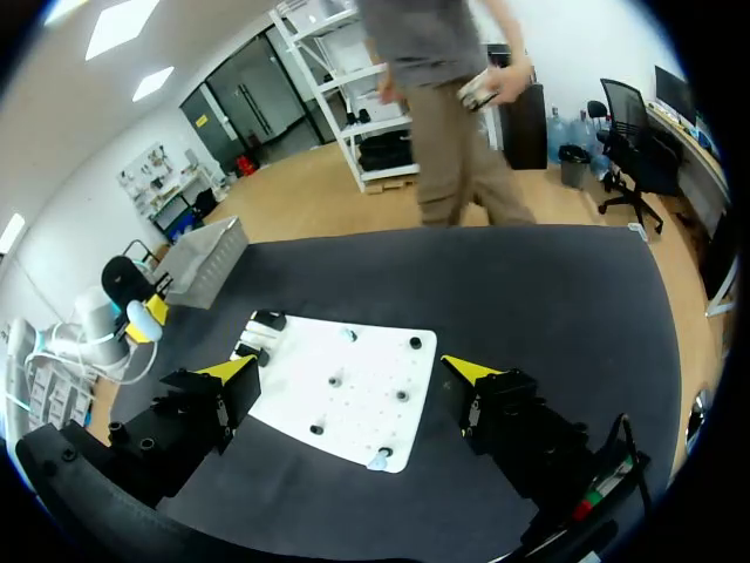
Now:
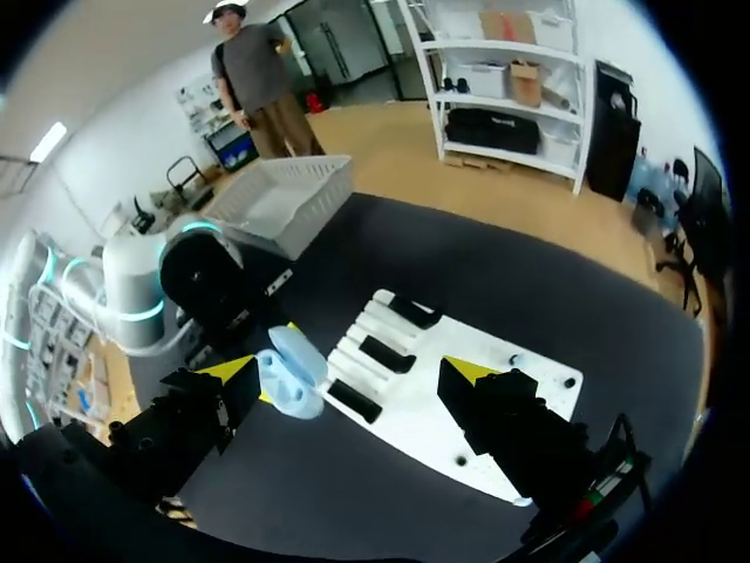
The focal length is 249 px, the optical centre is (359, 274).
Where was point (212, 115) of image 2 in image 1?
[154, 195]
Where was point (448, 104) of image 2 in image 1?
[358, 137]
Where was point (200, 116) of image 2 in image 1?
[143, 197]
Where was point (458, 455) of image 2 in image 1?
[315, 427]
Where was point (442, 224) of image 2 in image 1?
[304, 249]
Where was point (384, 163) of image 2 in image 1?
[312, 209]
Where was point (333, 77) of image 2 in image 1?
[259, 136]
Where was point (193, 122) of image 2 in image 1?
[138, 204]
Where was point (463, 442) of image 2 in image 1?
[317, 415]
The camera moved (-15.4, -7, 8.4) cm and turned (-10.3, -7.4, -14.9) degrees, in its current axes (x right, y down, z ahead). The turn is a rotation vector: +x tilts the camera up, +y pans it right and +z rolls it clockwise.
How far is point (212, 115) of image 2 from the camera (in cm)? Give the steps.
In image 1: (154, 195)
Lens distortion: too large to triangulate
Estimated depth ≈ 280.1 cm
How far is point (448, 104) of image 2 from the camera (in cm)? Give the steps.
In image 1: (358, 137)
Lens distortion: too large to triangulate
Estimated depth ≈ 161.0 cm
